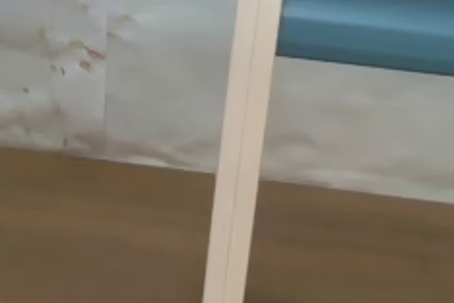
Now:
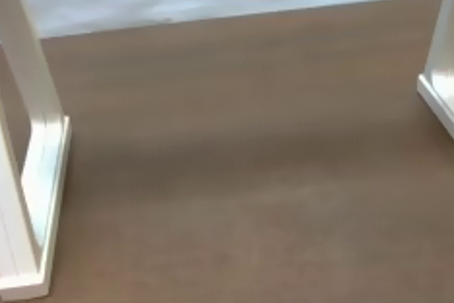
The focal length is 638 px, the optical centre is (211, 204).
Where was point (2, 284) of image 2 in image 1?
out of view
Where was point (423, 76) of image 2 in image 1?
out of view
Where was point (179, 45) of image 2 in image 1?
[340, 213]
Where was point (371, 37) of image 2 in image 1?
out of view
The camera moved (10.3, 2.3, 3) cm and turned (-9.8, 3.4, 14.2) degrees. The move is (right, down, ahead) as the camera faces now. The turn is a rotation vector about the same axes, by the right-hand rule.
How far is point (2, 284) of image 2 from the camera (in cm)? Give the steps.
Same point in image 1: out of view, so can't triangulate
Estimated depth ≈ 34.2 cm
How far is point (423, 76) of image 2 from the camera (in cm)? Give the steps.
Same point in image 1: out of view, so can't triangulate
Estimated depth ≈ 47.0 cm
